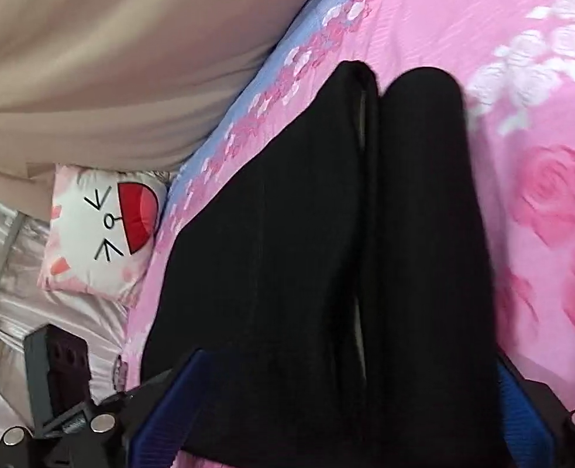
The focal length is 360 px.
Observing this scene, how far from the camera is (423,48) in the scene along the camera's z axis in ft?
0.723

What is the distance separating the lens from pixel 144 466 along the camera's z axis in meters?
0.070

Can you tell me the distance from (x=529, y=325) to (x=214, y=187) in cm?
49.1

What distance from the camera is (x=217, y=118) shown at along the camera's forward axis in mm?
712

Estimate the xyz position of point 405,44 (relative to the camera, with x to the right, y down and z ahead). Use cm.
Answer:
(8.5, -14.7, 24.0)

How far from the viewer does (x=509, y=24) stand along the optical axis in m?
0.157

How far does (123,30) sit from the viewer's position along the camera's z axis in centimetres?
42.6

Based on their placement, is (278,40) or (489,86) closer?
(489,86)

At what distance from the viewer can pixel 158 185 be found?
0.914 m

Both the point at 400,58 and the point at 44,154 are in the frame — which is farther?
the point at 44,154

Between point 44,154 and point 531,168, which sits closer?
point 531,168

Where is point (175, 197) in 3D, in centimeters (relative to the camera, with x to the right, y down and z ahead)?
(-27.5, -9.0, 85.4)

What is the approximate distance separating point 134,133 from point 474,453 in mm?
799

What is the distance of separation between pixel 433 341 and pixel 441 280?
2.0 centimetres

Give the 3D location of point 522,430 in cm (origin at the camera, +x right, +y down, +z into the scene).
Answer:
(6.0, 5.2, 7.0)

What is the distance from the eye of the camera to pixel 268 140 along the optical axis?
40.5 centimetres

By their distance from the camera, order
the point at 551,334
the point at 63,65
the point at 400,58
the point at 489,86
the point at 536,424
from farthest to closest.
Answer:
the point at 63,65 > the point at 400,58 > the point at 489,86 > the point at 551,334 > the point at 536,424

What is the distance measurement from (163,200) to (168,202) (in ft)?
0.122

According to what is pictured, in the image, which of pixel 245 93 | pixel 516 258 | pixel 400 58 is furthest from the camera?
pixel 245 93

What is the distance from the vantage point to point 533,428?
0.064 meters

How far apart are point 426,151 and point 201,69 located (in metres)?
0.546

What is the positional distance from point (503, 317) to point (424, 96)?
98mm

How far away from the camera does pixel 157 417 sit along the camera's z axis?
8.2cm
